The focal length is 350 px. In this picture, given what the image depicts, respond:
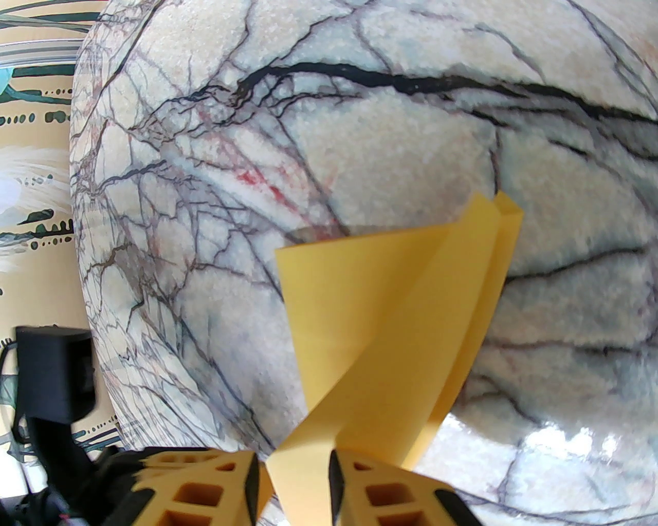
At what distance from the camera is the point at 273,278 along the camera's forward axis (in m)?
0.140

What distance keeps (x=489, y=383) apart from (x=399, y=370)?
0.100 feet

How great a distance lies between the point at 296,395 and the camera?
0.475ft

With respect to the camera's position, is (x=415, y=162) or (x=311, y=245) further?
(x=311, y=245)

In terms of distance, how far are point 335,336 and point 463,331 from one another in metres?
0.050

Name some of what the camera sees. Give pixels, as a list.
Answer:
- paper plane (390, 307)

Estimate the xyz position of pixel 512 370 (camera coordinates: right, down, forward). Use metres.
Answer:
(0.060, 0.029, 0.079)

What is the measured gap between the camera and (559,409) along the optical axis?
0.225ft

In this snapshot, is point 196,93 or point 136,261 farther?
point 136,261

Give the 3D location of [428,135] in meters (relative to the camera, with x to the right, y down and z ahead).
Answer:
(0.036, -0.036, 0.085)

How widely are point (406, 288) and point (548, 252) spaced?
1.71 inches

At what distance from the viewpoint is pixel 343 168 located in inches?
4.21

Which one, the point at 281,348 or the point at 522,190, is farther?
the point at 281,348

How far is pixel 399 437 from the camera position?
3.51 inches

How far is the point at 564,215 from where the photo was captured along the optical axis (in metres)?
0.063

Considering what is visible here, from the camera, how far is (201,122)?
156 millimetres

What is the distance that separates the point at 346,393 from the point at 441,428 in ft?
0.133

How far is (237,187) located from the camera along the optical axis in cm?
14.5
